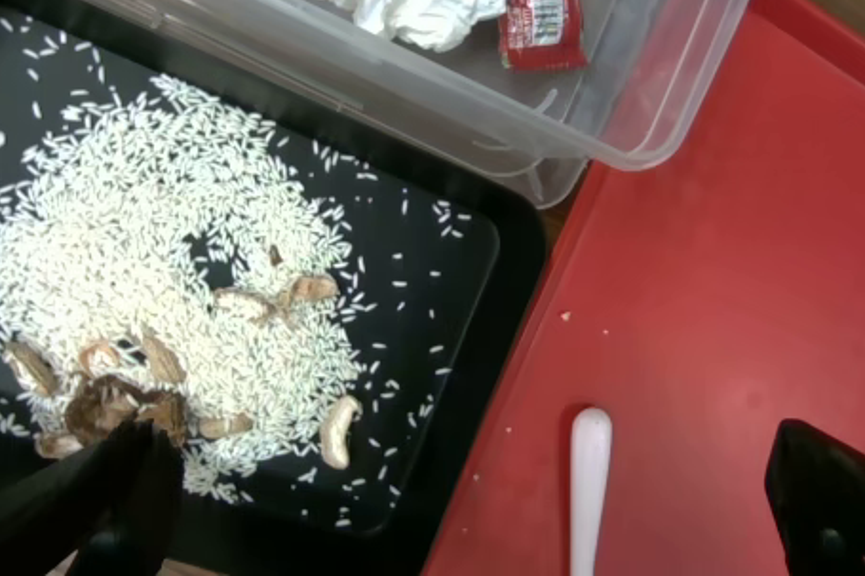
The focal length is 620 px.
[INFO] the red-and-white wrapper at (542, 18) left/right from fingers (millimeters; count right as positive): 31
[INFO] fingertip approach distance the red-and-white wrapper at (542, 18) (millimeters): 224
